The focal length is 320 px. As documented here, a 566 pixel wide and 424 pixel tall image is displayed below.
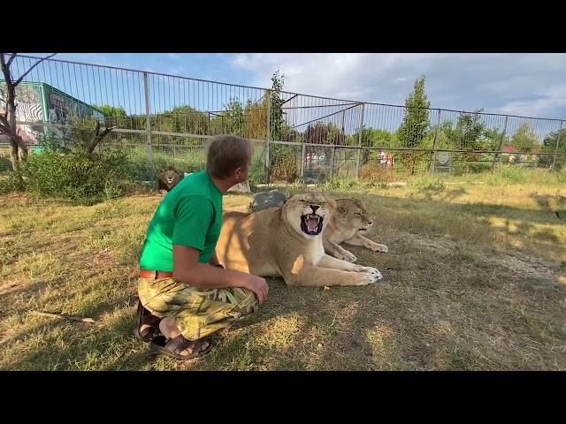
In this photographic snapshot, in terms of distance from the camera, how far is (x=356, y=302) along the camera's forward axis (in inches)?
137

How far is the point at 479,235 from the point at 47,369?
21.6 feet

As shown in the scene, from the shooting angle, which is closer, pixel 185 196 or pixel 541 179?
pixel 185 196

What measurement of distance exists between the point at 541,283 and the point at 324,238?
2915 millimetres

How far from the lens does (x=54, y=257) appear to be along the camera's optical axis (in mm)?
4375

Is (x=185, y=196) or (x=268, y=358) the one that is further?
(x=268, y=358)

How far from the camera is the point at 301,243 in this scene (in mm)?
3873

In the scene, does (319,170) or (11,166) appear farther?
(319,170)

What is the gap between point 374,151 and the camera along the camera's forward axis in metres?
16.0

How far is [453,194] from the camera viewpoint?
11023mm

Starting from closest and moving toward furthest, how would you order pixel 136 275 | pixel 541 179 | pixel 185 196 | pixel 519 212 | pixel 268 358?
pixel 185 196
pixel 268 358
pixel 136 275
pixel 519 212
pixel 541 179

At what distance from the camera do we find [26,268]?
4.02 m

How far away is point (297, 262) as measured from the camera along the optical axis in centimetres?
381

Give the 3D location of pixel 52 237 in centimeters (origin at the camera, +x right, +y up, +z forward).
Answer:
(-375, -41, 527)

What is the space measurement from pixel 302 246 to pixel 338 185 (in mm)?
9313

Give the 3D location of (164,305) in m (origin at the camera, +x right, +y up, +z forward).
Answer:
(-0.87, -0.68, 2.37)

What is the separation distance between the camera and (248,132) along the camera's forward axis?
13398 millimetres

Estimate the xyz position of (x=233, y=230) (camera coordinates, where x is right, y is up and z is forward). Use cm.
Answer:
(-64, -23, 413)

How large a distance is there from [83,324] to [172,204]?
5.30ft

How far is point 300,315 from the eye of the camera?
322cm

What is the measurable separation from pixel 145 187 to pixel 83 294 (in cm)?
717

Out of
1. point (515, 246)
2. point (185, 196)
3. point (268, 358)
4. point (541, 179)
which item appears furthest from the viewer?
point (541, 179)

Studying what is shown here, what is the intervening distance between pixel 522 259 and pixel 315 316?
3.94m
